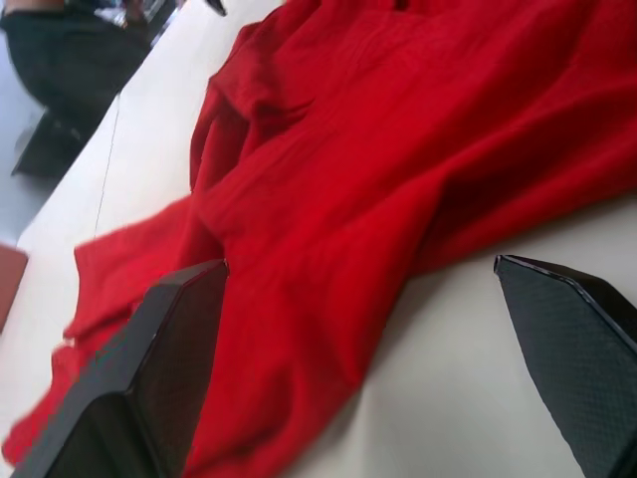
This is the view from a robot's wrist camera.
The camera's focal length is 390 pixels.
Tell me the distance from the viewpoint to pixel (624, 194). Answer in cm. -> 9.0 centimeters
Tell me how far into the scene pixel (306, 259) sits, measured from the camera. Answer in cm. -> 13.2 centimeters
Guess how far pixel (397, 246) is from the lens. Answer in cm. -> 11.2 centimeters
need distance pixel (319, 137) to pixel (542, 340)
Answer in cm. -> 12.3 centimeters
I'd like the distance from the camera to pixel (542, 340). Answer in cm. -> 8.0 centimeters
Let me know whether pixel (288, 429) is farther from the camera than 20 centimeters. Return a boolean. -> false
